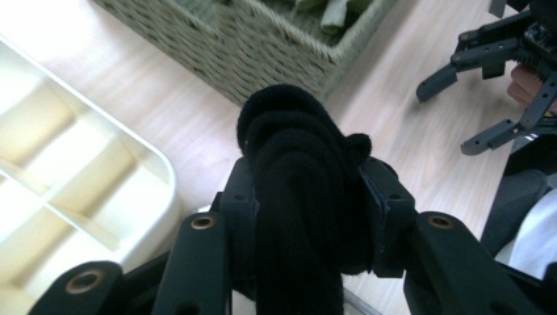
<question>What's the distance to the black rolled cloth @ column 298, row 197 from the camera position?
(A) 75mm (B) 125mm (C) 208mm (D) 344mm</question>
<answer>A</answer>
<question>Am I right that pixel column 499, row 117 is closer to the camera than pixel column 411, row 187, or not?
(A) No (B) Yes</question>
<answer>A</answer>
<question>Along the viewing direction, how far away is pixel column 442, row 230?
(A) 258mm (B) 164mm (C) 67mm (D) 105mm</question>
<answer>C</answer>
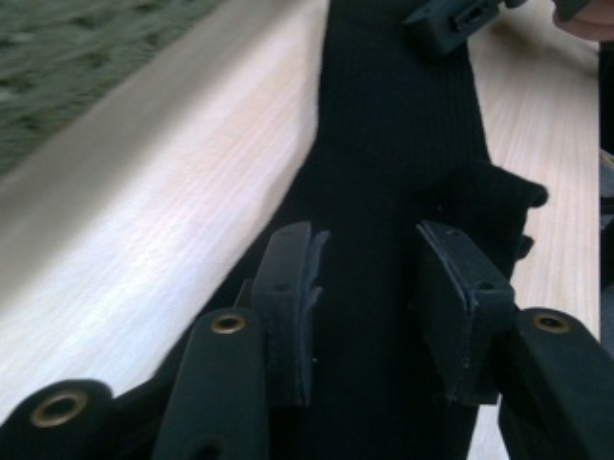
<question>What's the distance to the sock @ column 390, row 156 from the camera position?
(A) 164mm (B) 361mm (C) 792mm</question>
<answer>A</answer>
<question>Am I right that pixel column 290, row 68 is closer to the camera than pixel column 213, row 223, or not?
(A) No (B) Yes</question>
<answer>A</answer>
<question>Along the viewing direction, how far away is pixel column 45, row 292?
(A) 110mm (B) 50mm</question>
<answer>A</answer>
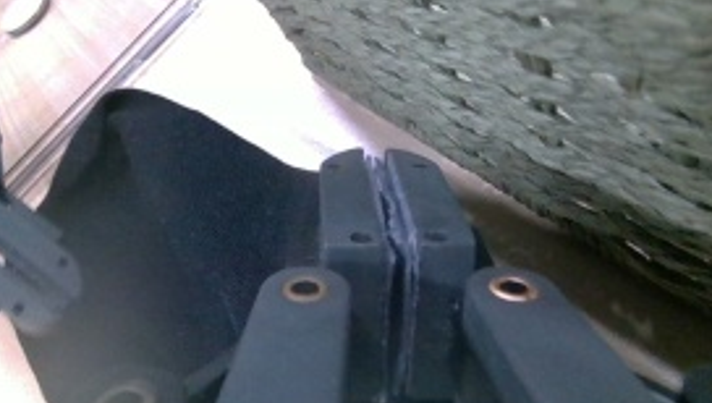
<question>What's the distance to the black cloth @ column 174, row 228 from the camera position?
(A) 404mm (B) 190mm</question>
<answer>B</answer>
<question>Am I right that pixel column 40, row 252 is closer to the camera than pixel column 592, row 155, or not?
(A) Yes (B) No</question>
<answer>B</answer>
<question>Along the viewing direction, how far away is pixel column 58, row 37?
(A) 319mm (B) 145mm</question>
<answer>A</answer>
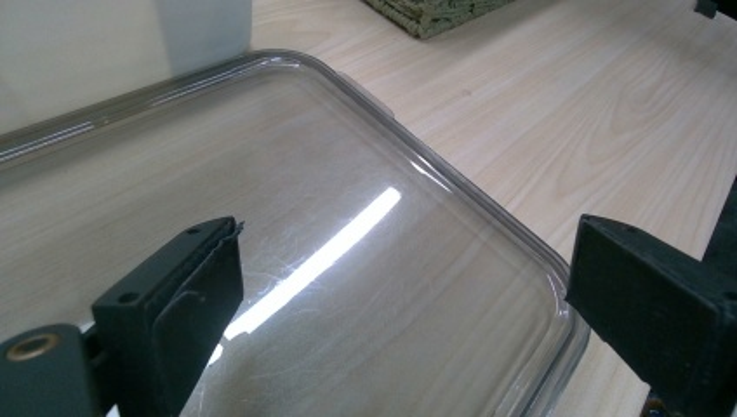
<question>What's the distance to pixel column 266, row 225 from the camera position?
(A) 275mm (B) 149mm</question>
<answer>B</answer>
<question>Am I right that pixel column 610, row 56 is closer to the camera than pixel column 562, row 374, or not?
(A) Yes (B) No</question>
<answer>B</answer>
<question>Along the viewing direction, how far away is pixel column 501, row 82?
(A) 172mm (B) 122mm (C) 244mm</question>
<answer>C</answer>
